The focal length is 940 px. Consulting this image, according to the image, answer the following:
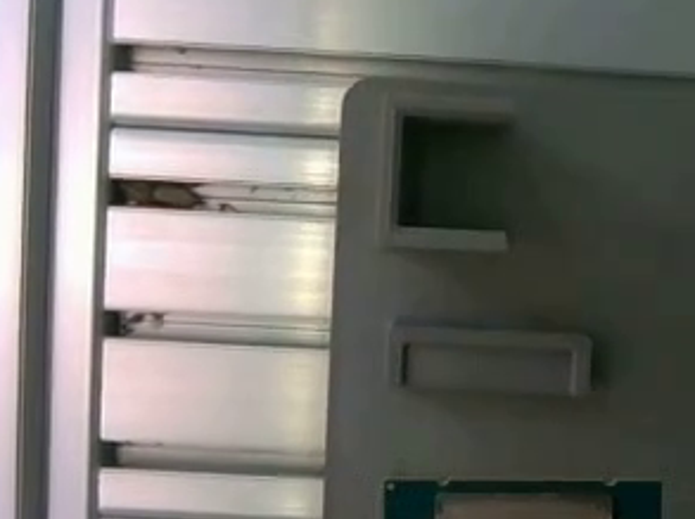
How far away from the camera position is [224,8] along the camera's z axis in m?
0.28

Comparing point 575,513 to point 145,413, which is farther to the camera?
point 145,413

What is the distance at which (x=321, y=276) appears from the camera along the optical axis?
0.932 feet

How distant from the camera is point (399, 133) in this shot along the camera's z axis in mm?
240

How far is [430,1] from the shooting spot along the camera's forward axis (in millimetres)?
276

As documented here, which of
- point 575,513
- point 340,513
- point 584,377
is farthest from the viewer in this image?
point 340,513

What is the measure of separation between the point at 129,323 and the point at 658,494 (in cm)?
18.5

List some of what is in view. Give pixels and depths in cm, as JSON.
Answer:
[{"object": "grey fixture plate", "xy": [658, 276], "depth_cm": 26.8}]

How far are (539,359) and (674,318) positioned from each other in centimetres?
4.4

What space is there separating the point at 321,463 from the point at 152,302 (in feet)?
0.23

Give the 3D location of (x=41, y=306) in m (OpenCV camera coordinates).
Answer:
(-0.091, 0.014, 0.296)

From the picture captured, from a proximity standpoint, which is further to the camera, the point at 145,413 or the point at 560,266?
the point at 145,413

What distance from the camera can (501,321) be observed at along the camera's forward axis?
274 mm

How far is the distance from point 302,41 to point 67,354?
0.12 meters

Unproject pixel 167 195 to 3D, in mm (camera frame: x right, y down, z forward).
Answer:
(-53, -19, 290)

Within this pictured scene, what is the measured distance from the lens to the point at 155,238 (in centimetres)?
28.9

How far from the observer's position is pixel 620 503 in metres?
0.15

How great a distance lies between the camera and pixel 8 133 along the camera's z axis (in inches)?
11.42
